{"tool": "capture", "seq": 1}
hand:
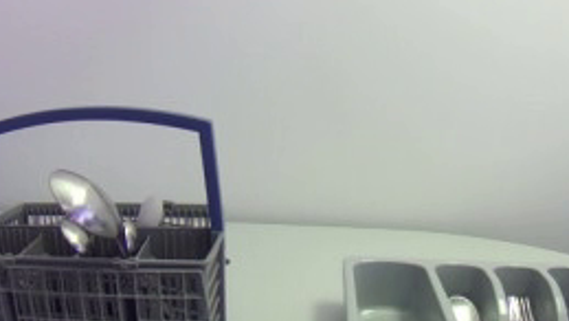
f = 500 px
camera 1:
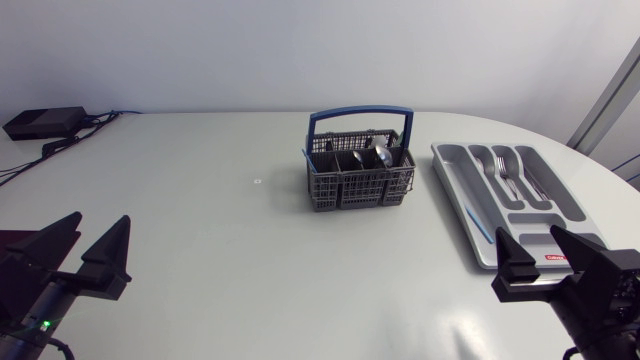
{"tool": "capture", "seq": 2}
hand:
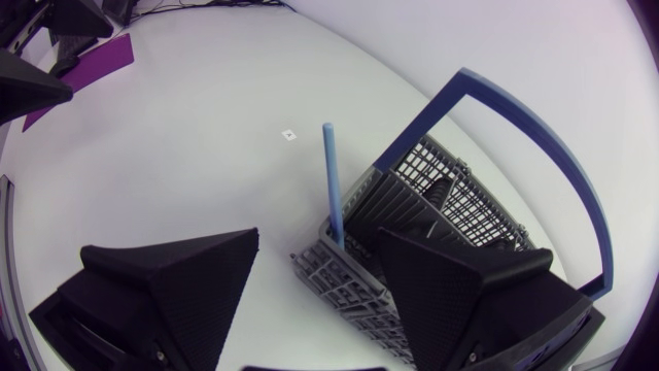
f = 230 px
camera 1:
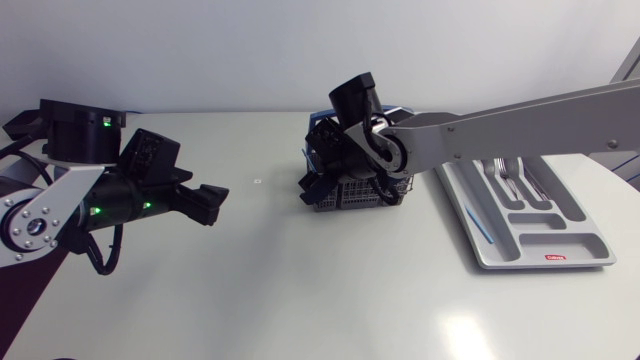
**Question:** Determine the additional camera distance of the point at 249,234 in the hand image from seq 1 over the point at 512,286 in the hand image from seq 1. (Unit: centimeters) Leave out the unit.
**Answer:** 26.3

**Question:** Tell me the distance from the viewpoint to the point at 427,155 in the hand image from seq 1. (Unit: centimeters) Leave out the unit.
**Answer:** 78.9

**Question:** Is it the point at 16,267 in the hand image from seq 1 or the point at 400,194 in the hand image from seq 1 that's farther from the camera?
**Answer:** point at 400,194 in the hand image from seq 1

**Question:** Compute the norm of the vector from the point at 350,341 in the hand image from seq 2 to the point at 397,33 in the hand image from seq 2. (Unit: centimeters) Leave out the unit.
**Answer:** 62.1

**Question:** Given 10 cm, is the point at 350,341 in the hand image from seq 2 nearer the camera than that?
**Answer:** No

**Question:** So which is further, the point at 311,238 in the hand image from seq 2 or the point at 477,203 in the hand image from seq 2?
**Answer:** point at 311,238 in the hand image from seq 2

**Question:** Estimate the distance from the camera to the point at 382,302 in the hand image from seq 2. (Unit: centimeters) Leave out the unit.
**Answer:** 11.2

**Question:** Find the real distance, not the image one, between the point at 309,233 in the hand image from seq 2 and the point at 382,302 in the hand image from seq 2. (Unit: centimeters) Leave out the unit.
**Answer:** 14.3

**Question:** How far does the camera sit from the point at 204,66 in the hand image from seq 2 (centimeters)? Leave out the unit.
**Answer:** 37.6

